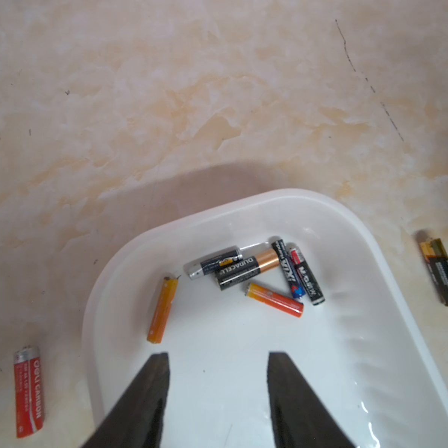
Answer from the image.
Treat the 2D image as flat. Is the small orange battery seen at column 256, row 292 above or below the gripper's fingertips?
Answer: Above
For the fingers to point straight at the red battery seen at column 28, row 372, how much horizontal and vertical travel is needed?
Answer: Left 122 mm and down 68 mm
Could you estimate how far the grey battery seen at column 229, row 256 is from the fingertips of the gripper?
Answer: Around 100 mm
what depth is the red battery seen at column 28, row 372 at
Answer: Around 165 mm
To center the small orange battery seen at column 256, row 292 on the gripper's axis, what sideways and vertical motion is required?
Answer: Right 31 mm and down 38 mm
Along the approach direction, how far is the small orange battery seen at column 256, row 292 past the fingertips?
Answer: Around 82 mm
